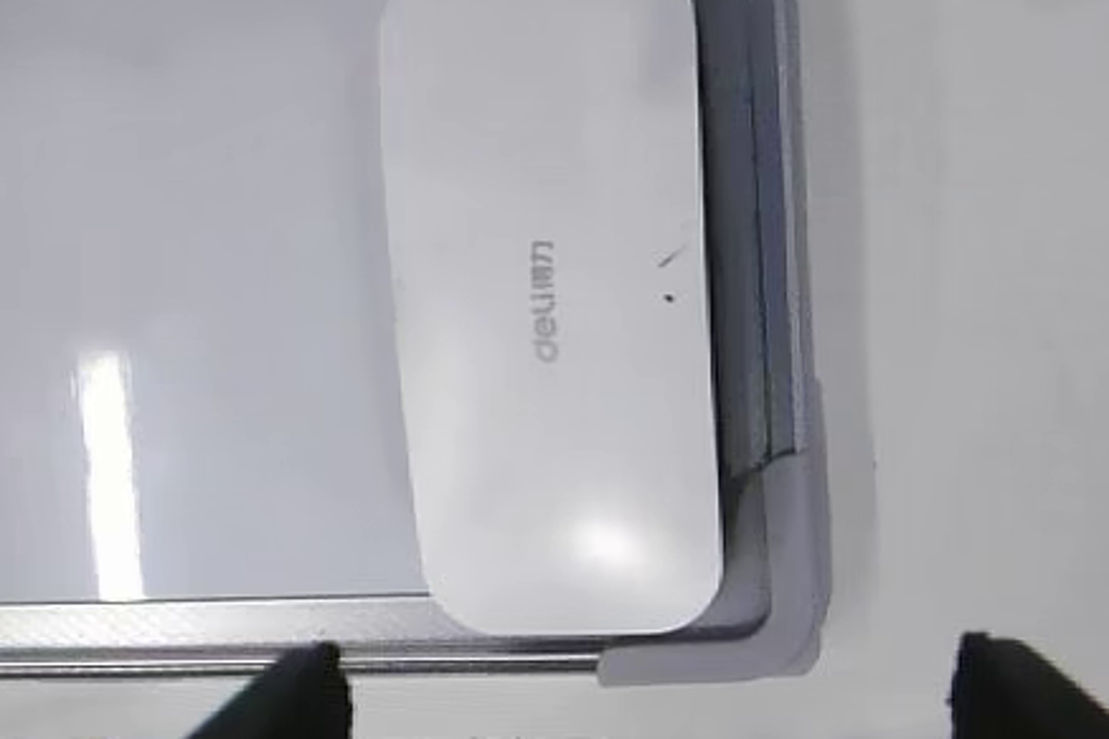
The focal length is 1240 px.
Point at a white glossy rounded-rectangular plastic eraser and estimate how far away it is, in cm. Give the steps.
Location: (539, 82)
Edge pixels: (396, 301), (705, 286)
Span in the image = √((705 − 396)² + (301 − 286)²) = 309 px
Physical span ≈ 6.0 cm
Depth = focal length × physical span / span in the image = 1240 × 6.0 / 309 = 24.1 cm
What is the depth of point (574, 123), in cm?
23.1
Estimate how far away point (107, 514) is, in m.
0.291
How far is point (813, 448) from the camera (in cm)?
26.4
